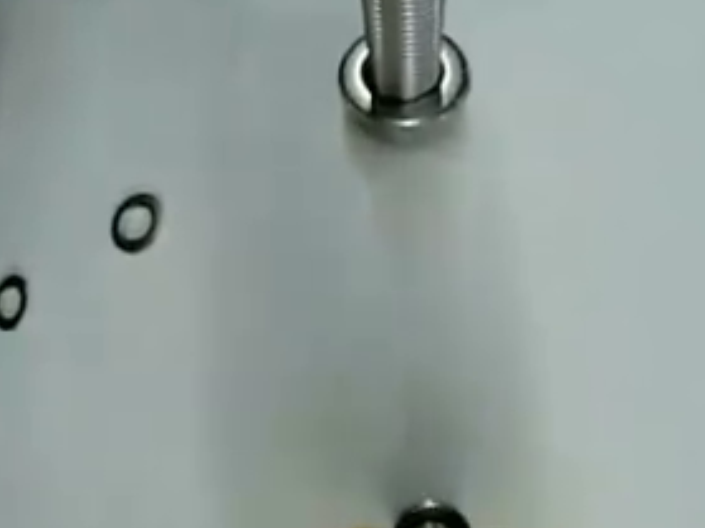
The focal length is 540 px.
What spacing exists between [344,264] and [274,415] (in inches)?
1.77

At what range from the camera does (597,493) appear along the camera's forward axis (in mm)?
120

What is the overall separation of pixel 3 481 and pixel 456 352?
152 mm

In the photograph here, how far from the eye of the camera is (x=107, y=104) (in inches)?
6.80

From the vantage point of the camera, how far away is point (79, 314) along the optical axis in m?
0.152

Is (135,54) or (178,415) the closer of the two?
(178,415)

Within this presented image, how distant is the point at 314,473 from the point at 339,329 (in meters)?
0.039

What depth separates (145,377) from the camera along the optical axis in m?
0.144

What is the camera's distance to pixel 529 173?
0.147m

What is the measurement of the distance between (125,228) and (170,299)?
0.097ft

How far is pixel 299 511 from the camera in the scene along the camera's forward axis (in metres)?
0.129

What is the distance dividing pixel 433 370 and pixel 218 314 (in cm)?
6.1

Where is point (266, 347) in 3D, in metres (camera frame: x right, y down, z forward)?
(-0.023, 0.022, 0.142)

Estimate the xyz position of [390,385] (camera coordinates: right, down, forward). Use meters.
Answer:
(0.010, 0.031, 0.135)

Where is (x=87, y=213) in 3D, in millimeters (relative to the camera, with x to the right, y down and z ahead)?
(-88, -18, 161)

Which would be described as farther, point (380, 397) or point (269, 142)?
point (269, 142)

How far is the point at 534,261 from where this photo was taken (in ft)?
0.458

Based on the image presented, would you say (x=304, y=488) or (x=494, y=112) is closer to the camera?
(x=304, y=488)

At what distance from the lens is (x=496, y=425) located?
0.423 feet

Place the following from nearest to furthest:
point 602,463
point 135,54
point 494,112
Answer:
point 602,463 < point 494,112 < point 135,54

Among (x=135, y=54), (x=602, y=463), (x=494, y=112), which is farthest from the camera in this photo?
(x=135, y=54)

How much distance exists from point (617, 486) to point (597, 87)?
0.398ft

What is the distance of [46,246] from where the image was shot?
0.160 meters
